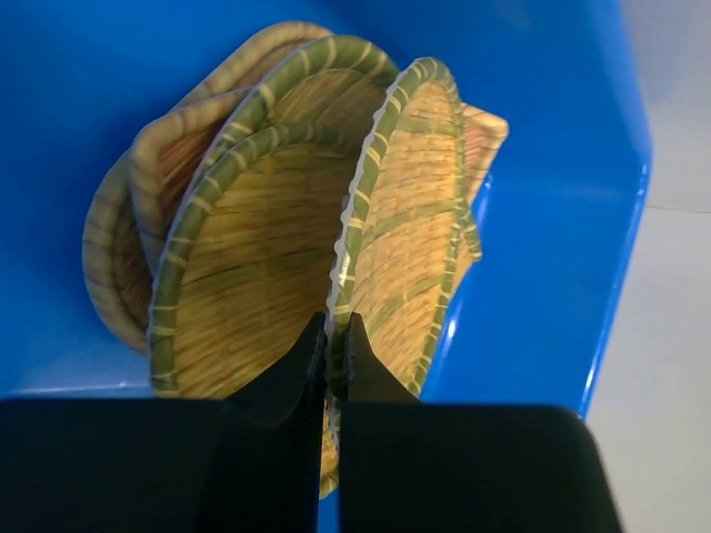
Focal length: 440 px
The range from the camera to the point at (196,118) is 6.3 inches.
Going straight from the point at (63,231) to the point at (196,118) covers 3.0 inches.
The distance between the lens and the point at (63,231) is 7.0 inches.
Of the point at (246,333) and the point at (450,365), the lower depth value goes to the point at (246,333).
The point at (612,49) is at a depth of 9.4 inches.
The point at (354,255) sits 5.0 inches from the camera.
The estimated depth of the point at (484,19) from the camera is 8.9 inches.
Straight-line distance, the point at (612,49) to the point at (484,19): 3.0 inches.
